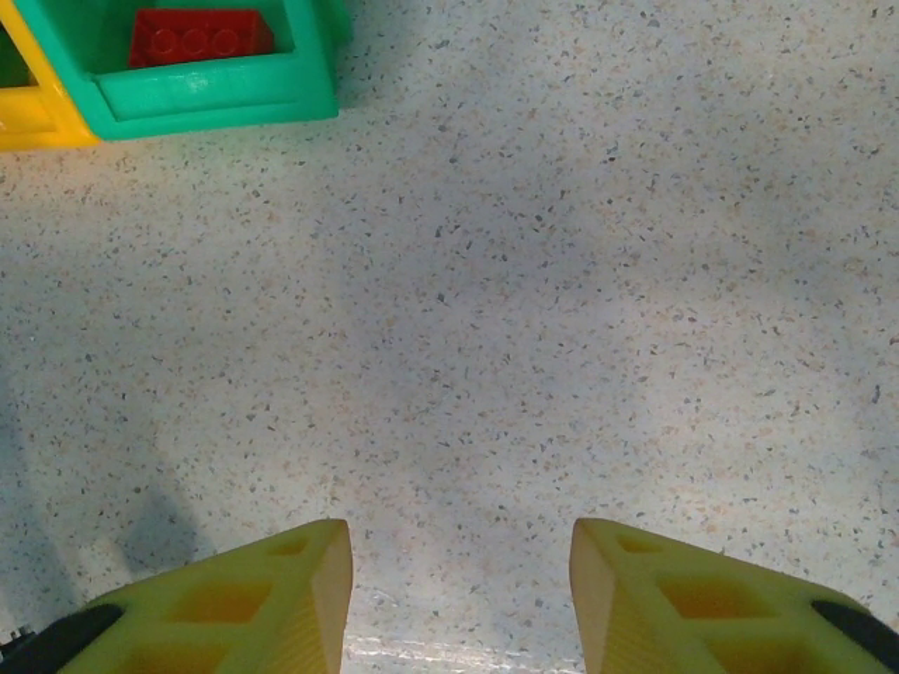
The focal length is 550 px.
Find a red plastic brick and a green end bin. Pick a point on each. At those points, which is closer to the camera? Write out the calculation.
Red plastic brick: at (170, 35), depth ≈ 26.7 cm
Green end bin: at (285, 84), depth ≈ 24.1 cm
Compare the depths: 24.1 < 26.7
Closer to the camera: green end bin
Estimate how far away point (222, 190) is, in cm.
28.4
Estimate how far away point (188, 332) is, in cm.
27.9
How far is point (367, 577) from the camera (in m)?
0.254
